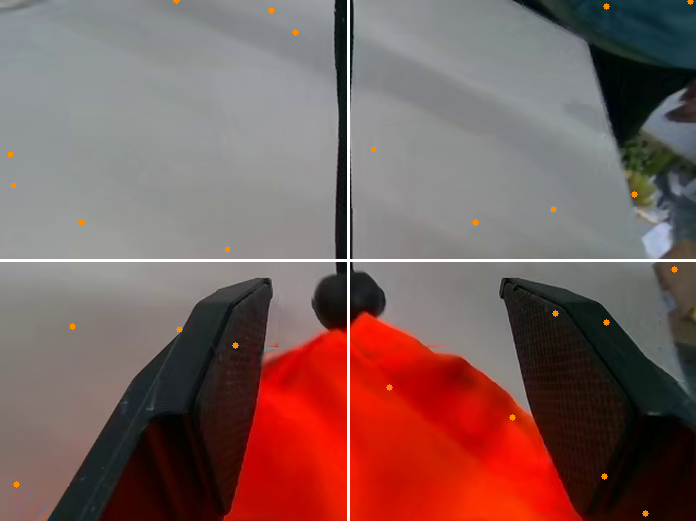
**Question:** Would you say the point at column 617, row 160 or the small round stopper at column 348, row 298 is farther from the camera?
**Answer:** the point at column 617, row 160

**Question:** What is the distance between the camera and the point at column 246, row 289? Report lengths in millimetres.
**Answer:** about 92 millimeters

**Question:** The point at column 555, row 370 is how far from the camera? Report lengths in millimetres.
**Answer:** about 80 millimeters

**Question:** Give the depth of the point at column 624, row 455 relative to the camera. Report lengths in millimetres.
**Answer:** about 62 millimeters

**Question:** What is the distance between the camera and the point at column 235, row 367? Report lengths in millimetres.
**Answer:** about 75 millimeters

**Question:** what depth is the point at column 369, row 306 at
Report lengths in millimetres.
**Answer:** about 109 millimeters

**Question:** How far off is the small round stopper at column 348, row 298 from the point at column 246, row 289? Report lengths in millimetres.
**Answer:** about 28 millimeters

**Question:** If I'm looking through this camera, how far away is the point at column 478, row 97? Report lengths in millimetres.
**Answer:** about 335 millimeters

